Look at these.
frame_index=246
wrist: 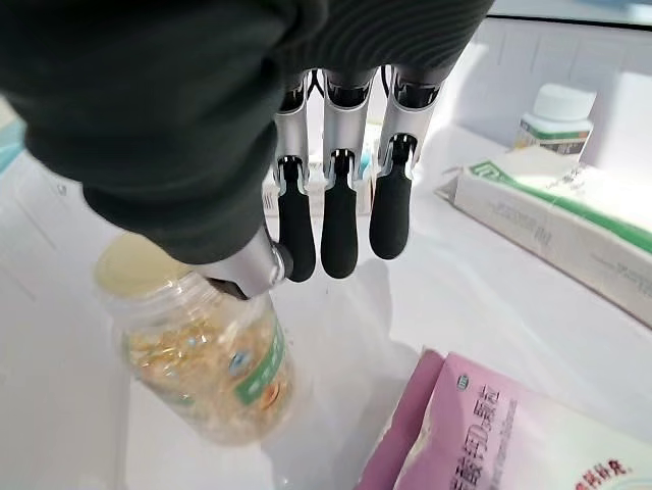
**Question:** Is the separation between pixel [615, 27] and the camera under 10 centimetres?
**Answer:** nope

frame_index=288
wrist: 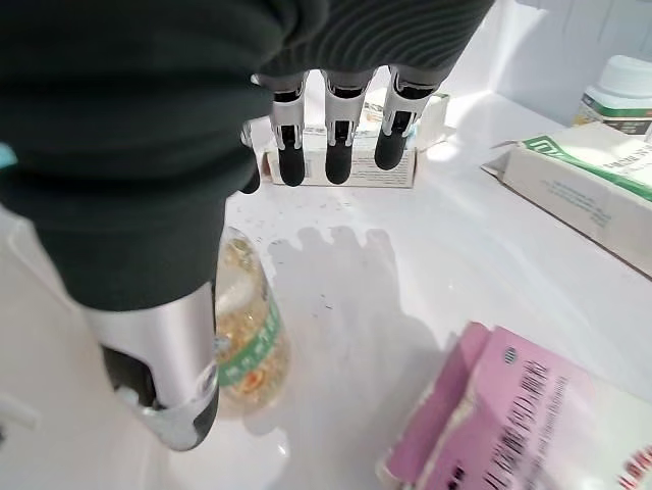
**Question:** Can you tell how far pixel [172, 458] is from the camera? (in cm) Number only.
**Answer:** 13.7

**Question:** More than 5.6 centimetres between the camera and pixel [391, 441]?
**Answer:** yep

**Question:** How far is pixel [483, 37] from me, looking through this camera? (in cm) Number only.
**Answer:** 31.9

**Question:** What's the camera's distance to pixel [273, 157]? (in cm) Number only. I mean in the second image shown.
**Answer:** 26.9

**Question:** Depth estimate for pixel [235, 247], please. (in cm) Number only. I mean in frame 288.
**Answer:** 11.9

